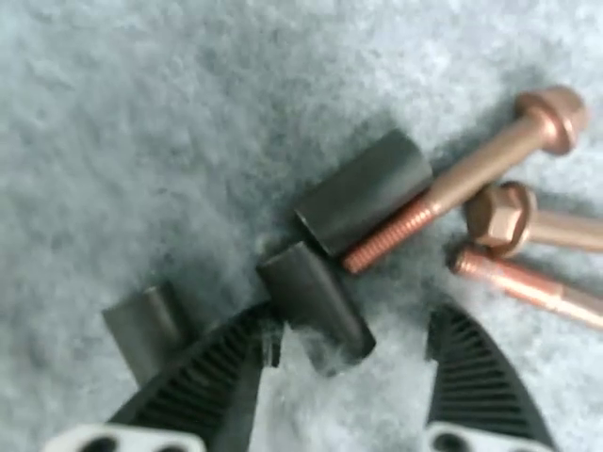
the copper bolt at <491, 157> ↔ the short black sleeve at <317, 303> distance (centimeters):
6.4
